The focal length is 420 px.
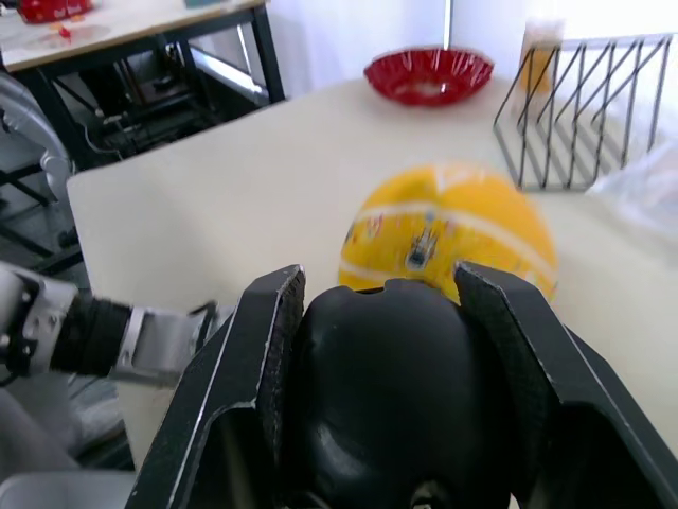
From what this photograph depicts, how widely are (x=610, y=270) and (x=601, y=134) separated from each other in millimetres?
263

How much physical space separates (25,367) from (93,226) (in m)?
0.367

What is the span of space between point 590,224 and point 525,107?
0.251m

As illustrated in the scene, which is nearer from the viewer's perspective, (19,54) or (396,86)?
(396,86)

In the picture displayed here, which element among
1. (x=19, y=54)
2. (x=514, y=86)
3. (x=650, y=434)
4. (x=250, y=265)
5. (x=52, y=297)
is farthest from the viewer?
(x=19, y=54)

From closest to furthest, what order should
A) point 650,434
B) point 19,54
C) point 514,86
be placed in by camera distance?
1. point 650,434
2. point 514,86
3. point 19,54

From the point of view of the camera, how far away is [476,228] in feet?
0.963

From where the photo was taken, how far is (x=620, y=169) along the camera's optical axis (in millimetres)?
535

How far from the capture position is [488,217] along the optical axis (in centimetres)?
29.8

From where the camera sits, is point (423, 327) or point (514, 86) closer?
point (423, 327)

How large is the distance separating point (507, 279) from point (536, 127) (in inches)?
25.72

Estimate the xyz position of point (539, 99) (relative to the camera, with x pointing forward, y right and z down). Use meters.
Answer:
(0.646, 0.314, -0.237)

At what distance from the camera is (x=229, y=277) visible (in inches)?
19.49

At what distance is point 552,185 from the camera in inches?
20.91

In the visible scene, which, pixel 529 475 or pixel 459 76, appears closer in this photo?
pixel 529 475

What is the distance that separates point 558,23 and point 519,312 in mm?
666

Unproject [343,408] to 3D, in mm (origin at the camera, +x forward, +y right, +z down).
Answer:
(64, 1, 24)

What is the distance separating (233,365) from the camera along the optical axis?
0.201 ft

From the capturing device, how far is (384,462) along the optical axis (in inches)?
2.38

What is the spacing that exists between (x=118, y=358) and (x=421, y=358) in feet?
1.051

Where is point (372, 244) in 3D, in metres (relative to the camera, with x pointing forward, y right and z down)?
(0.316, 0.025, -0.005)

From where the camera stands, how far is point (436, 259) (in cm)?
29.4

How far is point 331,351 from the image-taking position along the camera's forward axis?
0.071 m
